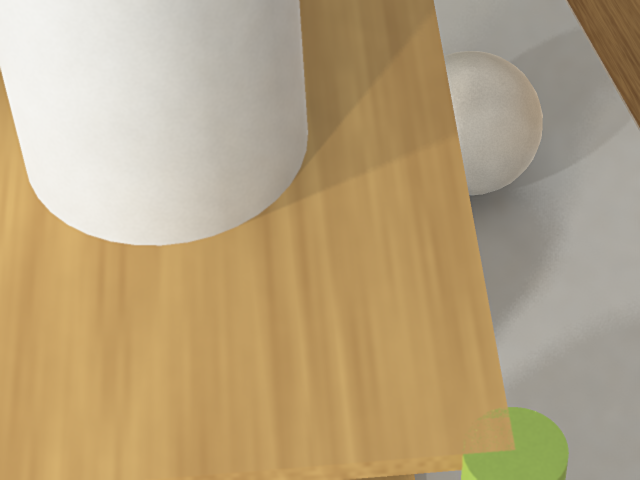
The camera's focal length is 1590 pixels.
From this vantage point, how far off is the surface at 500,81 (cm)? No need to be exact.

Roughly 71 cm

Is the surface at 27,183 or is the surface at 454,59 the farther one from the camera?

The surface at 454,59

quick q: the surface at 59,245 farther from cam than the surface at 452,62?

Nope

